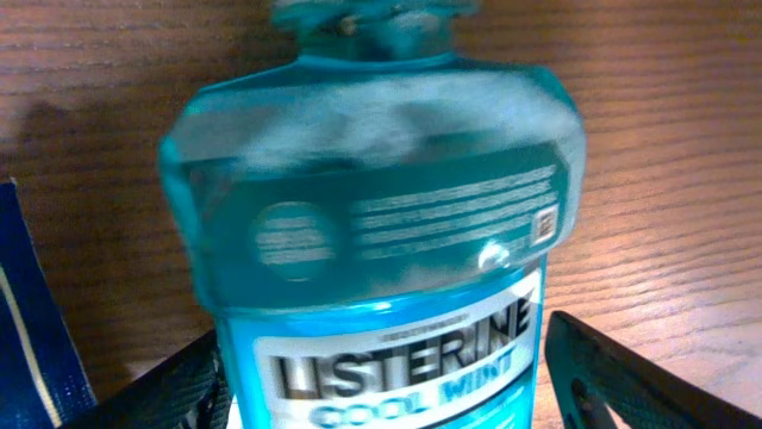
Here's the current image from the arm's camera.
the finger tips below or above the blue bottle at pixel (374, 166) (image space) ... below
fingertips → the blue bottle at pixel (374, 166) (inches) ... 2
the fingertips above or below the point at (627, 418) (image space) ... above
